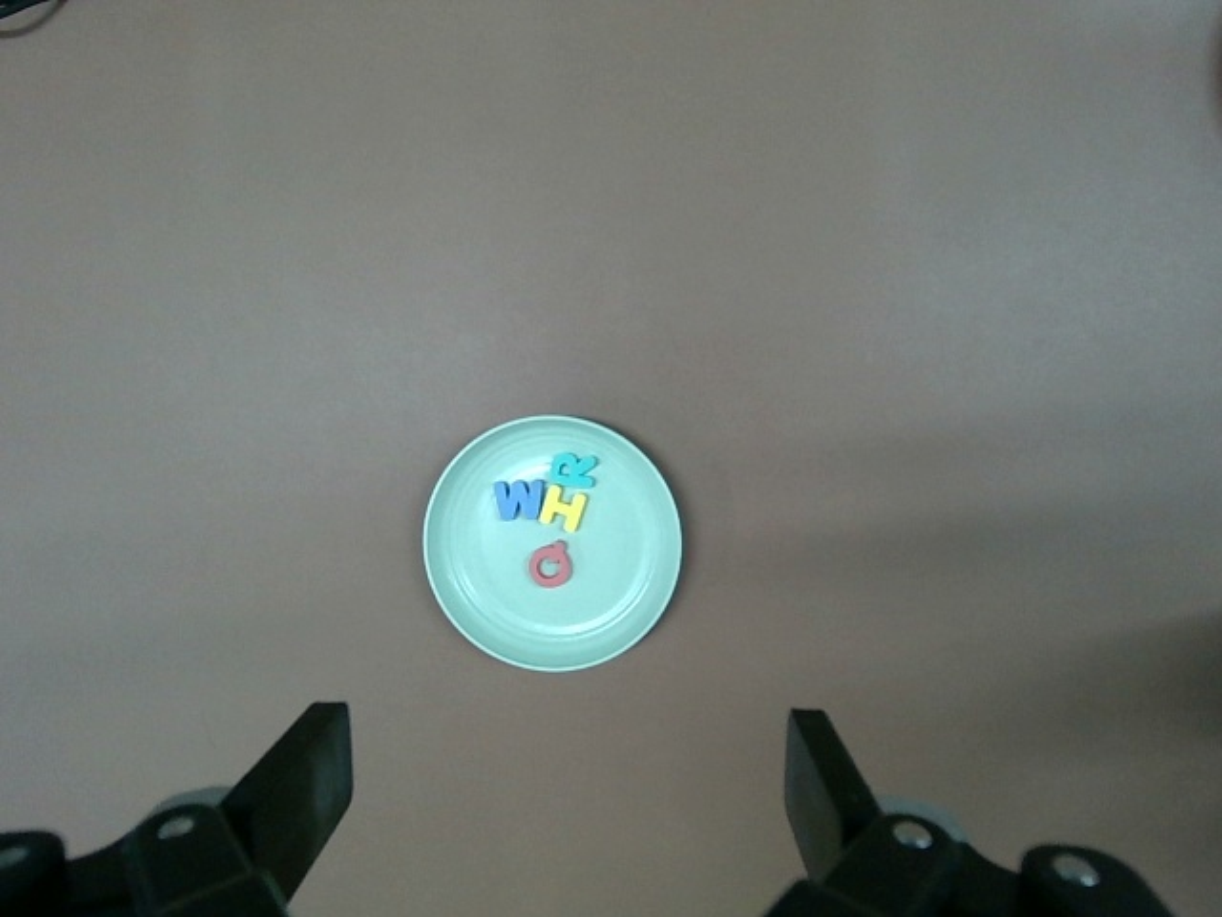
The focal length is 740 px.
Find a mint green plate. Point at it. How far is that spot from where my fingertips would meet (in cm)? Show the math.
Where the fingertips would meet: pixel (570, 746), depth ≈ 16.4 cm
Mint green plate: pixel (625, 545), depth ≈ 59.2 cm
Ahead = object depth - fingertip depth = 59.2 - 16.4 = 42.8 cm
Right of the fingertips ≈ 1.7 cm
Down from the fingertips ≈ 0.1 cm
Straight-line distance = sqrt(ahead^2 + right^2 + down^2) = sqrt(42.8^2 + 1.7^2 + 0.1^2) = 42.8 cm
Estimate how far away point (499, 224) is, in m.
0.578
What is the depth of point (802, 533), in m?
0.589
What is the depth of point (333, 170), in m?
0.580
